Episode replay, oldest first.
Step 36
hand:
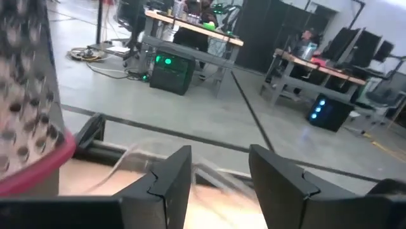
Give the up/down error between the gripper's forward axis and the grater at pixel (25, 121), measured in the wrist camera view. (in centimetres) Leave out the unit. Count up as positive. 0.3
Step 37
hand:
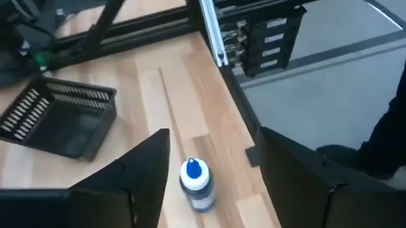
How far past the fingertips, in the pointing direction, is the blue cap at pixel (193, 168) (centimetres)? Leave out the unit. 9.4
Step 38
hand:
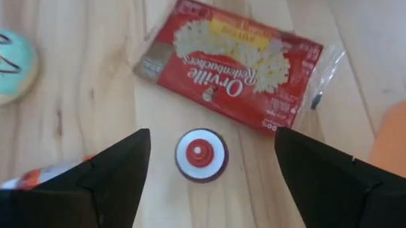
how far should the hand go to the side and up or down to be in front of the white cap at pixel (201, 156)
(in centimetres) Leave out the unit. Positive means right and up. (-0.6, -2.3)
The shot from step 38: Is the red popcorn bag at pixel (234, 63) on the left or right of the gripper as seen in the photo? right
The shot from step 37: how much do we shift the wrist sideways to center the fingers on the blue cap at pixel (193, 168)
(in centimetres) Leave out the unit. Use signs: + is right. -1.1
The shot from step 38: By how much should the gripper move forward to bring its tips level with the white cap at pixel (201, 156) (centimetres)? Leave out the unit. 2.0
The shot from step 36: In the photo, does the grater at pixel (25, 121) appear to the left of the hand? yes
